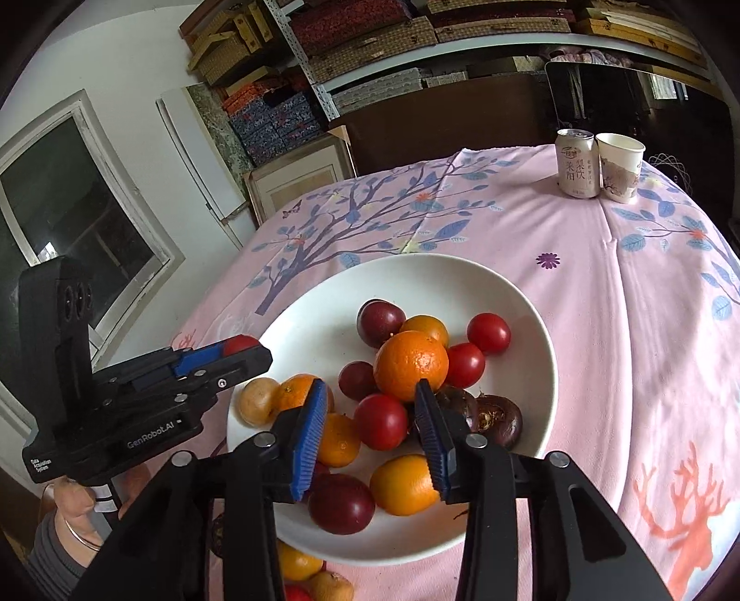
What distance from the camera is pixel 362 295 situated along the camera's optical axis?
28.3 centimetres

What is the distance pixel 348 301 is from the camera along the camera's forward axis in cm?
28.5

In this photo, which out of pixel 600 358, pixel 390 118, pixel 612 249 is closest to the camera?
pixel 600 358

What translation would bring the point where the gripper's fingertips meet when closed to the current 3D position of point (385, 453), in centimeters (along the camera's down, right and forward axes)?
(5.8, 0.8, 4.9)

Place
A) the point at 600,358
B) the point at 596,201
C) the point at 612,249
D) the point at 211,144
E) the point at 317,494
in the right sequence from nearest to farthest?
the point at 317,494
the point at 600,358
the point at 612,249
the point at 596,201
the point at 211,144

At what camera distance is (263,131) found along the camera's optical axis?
1.226 metres

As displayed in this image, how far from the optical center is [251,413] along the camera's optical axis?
0.203m

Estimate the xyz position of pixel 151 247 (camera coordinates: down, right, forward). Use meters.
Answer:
(-0.334, -1.085, 1.054)

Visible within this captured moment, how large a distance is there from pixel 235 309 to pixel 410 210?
315mm

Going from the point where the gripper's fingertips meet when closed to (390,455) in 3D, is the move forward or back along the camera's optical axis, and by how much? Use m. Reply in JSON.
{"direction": "forward", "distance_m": 0.047}

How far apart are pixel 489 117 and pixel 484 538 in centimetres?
118.0

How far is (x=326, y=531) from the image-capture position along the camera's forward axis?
0.458ft

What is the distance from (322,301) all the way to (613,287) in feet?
0.946

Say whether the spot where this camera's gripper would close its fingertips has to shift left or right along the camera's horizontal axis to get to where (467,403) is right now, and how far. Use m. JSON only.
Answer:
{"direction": "right", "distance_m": 0.049}

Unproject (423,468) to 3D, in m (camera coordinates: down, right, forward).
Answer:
(0.082, 0.027, 0.136)

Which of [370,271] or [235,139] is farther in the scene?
[235,139]

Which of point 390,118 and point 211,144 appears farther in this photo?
point 211,144

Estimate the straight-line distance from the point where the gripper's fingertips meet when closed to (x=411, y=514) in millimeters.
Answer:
78

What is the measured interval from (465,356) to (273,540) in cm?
15.6

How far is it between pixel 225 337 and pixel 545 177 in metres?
0.540

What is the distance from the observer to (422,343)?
0.158m

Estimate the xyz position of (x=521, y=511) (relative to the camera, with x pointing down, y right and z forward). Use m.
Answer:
(0.116, 0.088, 0.121)

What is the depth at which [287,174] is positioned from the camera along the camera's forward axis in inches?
48.75

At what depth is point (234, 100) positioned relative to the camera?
3.628ft

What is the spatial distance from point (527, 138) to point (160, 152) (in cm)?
163.7

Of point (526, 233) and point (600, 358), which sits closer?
point (600, 358)

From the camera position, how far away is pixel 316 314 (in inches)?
11.29
